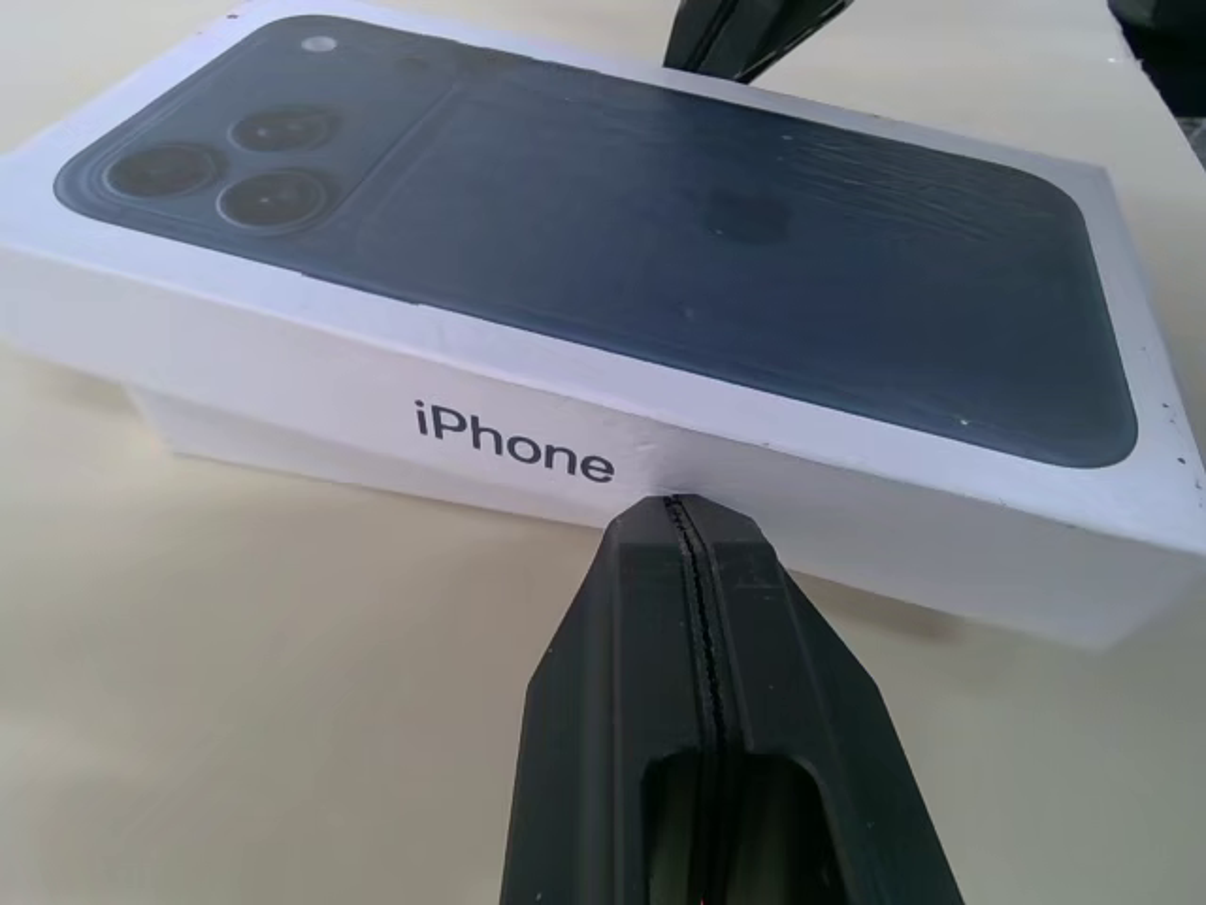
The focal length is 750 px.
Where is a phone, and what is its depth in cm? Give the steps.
Location: (901, 283)
Endpoints: (161, 98), (1111, 336)
Span in pixels = √((1111 − 161)² + (336 − 98)²) = 979 px
True span ≈ 15.6 cm
Distance from the camera = focal length × true span ÷ span in pixels = 750 × 15.6 ÷ 979 = 12.0 cm
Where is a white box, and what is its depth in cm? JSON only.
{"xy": [270, 366], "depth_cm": 10.0}
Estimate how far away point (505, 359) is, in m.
0.091
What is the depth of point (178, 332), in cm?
10.1
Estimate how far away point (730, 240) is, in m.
0.112
